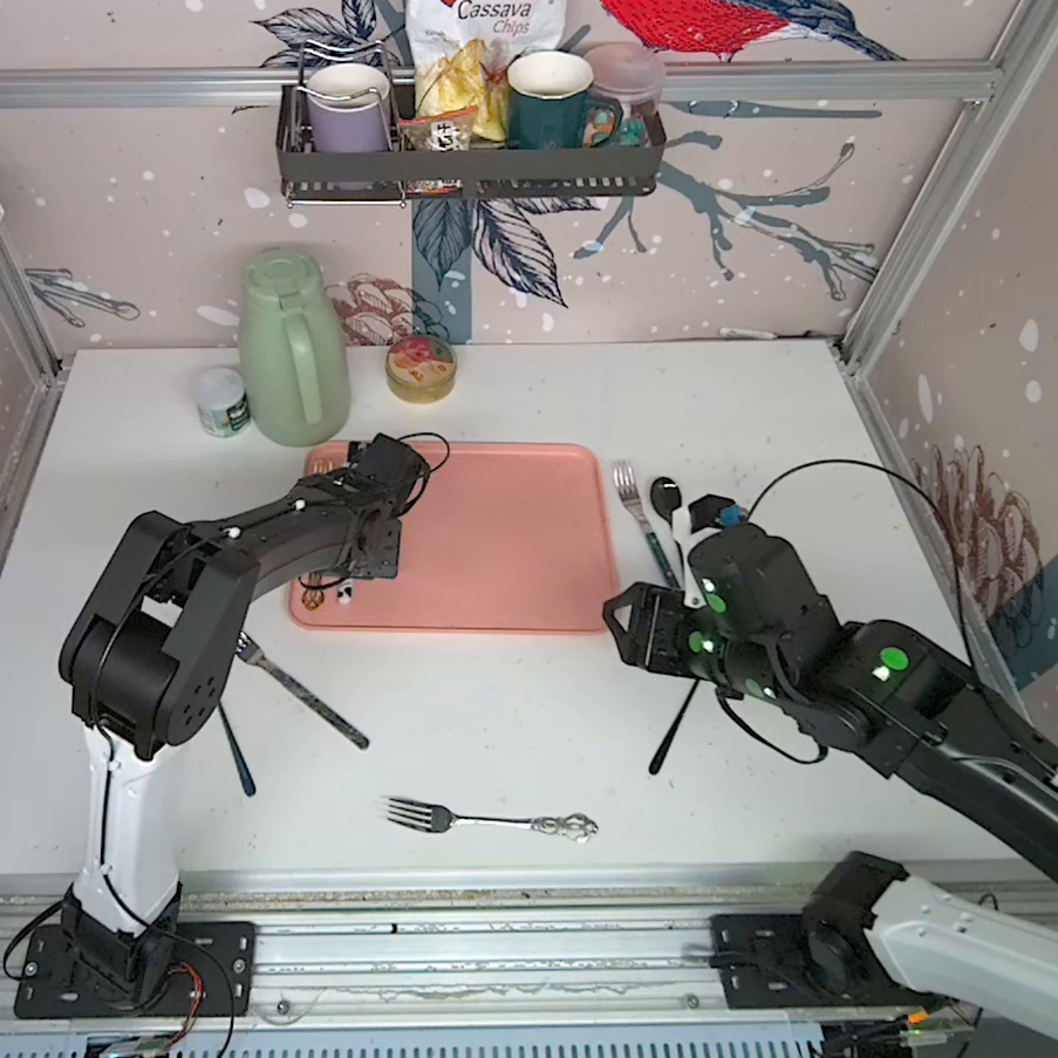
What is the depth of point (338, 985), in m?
0.736
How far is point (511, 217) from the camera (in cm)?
115.1
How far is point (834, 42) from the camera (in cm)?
95.0
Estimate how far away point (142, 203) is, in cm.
109.6
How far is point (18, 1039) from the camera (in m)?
0.715
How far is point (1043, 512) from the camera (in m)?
0.943
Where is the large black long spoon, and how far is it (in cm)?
(656, 762), 86.3 cm
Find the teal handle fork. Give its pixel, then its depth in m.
(622, 473), 1.080 m
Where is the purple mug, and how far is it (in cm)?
(346, 103), 80.2 cm
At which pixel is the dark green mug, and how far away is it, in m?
(552, 106), 0.827 m
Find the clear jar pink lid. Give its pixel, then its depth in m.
(630, 73), 0.863 m
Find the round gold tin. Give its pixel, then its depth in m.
(420, 368), 1.172 m
